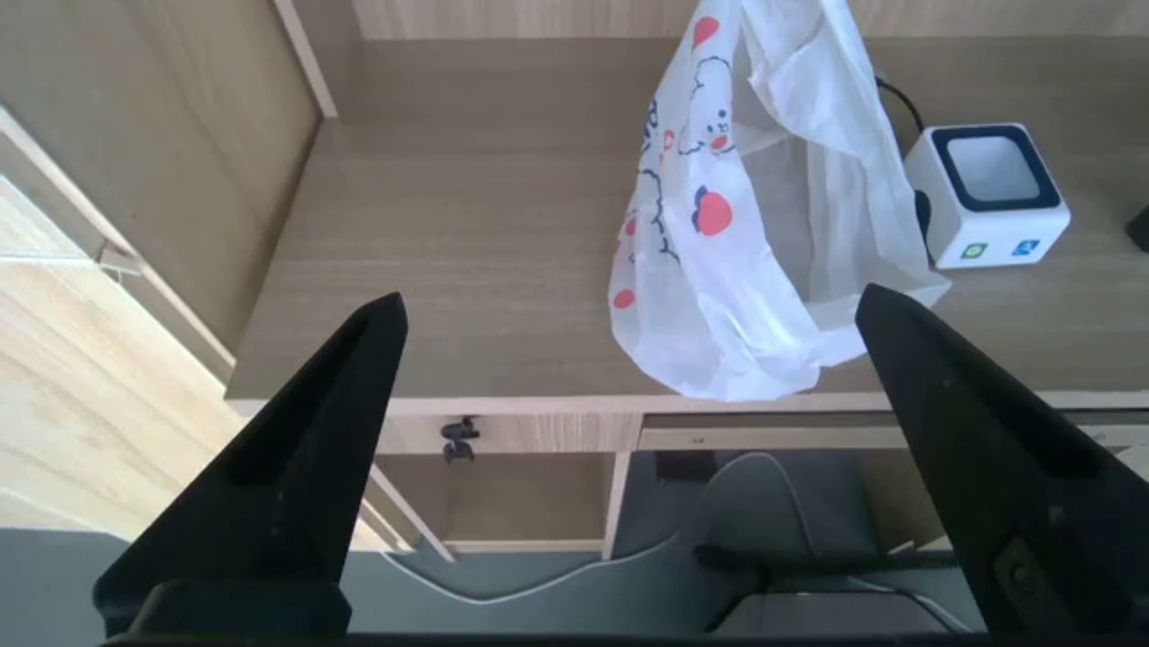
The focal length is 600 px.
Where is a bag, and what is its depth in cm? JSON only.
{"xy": [736, 270], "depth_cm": 36.4}
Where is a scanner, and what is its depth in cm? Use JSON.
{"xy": [988, 189], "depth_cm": 49.2}
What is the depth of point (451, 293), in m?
0.501
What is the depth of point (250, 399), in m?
0.449
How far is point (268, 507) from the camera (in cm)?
7.7
